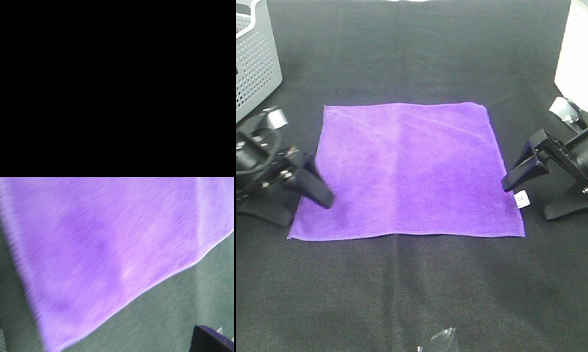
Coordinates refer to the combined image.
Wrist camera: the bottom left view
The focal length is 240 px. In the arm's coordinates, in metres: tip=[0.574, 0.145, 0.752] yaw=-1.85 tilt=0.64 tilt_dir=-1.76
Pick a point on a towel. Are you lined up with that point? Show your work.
Towel: at (103, 248)
Spot straight below the gripper: (64, 318)
Gap right in the picture ~ 0.031 m
Gap up in the picture ~ 0.041 m
Picture right, in the arm's axes = (cos(yaw), sin(yaw)) = (cos(-1.85), sin(-1.85)) = (-0.276, -0.961)
Picture up, in the arm's axes = (-sin(yaw), cos(yaw)) = (0.961, -0.276)
Move = gap right * picture right + gap up * picture up = 0.031 * (-0.276, -0.961) + 0.041 * (0.961, -0.276) = (0.031, -0.041) m
Target = tip + move = (0.574, 0.145) + (0.031, -0.041) = (0.605, 0.104) m
Length of the move = sqrt(0.031**2 + (-0.041)**2) = 0.051 m
Lined up (within 0.02 m)? 0.051 >= 0.02, so no
